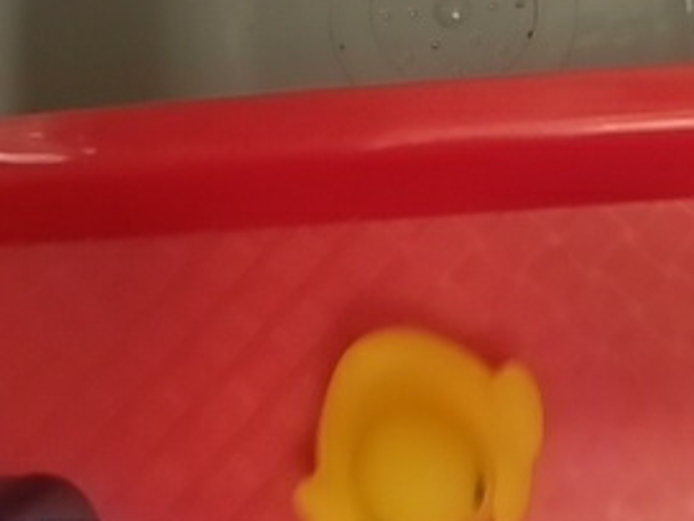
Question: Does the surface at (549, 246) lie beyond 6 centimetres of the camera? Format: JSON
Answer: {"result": true}

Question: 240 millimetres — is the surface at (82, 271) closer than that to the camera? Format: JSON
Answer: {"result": true}

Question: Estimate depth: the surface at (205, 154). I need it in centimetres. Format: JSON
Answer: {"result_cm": 13.2}

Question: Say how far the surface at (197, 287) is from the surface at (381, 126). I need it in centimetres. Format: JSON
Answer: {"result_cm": 4.1}

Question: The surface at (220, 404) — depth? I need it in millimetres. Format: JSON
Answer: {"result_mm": 140}

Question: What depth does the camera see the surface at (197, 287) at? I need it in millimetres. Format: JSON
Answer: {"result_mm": 143}

